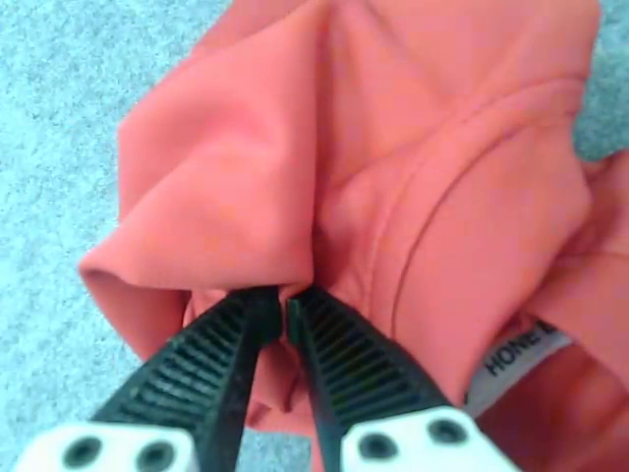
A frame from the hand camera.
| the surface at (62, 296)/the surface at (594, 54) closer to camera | surface at (594, 54) |
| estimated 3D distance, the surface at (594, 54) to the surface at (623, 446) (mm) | 109 |
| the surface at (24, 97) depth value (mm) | 193 |
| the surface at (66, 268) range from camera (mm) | 169 |
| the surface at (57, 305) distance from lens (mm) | 167 |
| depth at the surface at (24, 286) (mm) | 173 |
